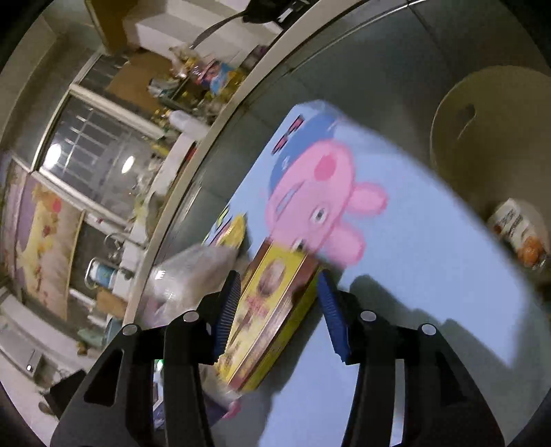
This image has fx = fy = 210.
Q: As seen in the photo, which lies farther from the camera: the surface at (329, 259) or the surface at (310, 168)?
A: surface at (310, 168)
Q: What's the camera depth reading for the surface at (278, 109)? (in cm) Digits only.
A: 71.5
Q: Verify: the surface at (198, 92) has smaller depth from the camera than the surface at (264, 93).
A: no
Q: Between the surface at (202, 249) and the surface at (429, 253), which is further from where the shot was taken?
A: surface at (202, 249)
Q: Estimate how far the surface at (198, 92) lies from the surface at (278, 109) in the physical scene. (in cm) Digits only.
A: 70.5
